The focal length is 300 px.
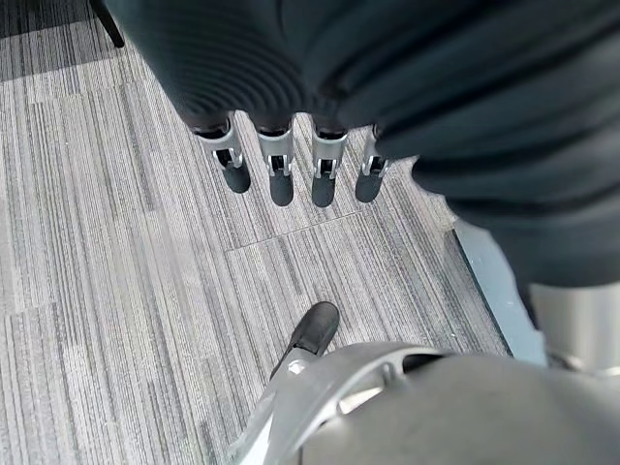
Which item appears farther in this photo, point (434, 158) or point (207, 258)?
point (207, 258)

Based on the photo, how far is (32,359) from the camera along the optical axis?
1.538 ft

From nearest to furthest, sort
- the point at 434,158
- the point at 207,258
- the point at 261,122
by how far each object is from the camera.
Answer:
the point at 434,158 < the point at 261,122 < the point at 207,258

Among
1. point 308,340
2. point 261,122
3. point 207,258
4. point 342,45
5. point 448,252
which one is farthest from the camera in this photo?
point 448,252

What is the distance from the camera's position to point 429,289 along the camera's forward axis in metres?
0.576

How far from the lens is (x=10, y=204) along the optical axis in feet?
1.762

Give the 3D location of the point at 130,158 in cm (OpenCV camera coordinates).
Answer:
(-36.7, -17.9, 59.2)

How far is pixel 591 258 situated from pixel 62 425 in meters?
0.639

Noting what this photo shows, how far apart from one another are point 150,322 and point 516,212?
55.8 centimetres

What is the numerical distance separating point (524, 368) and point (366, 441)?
0.163ft

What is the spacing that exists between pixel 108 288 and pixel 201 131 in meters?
0.513

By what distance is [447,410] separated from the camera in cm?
8.3

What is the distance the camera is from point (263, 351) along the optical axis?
0.515 m

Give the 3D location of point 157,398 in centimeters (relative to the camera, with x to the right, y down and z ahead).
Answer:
(-25.2, 23.2, 47.4)

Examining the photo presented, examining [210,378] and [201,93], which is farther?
[210,378]

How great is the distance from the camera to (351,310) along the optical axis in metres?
0.549

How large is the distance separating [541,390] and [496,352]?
0.572 m

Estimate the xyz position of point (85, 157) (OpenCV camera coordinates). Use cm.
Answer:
(-44.7, -17.8, 58.1)

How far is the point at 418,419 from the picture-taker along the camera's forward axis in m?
0.086

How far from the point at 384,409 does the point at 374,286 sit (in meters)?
0.478

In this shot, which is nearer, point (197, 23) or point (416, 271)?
point (197, 23)

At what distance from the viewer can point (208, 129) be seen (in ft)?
0.385

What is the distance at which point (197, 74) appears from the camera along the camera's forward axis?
8.2 cm
